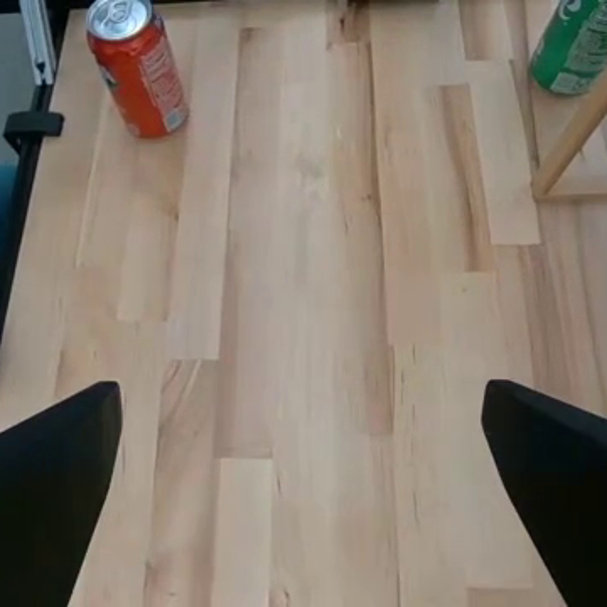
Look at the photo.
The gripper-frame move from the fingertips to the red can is 11.2 centimetres to the left, 10.5 centimetres up and 38.5 centimetres forward.
